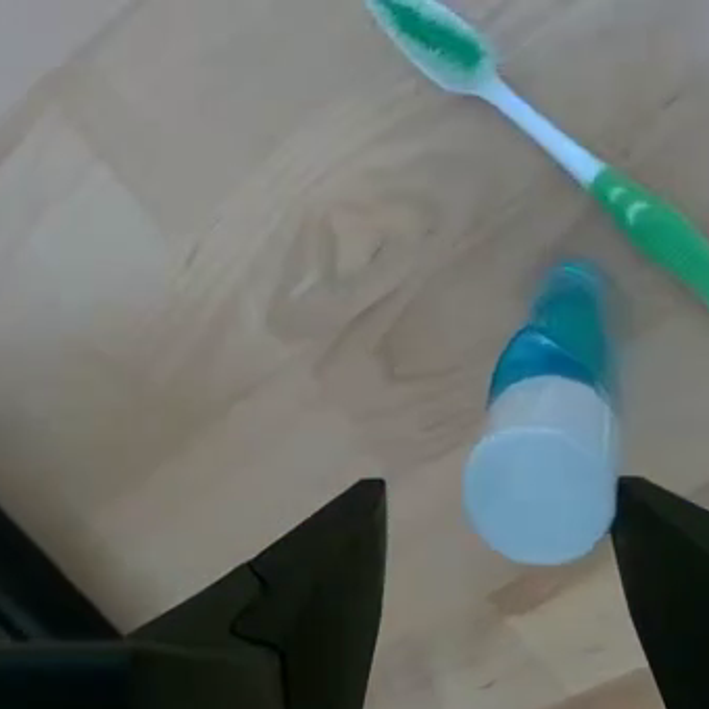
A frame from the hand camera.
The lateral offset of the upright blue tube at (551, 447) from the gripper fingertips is 0.6 cm right.
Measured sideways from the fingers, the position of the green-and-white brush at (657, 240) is 4.2 cm right.
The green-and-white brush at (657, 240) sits 15.8 cm from the camera.
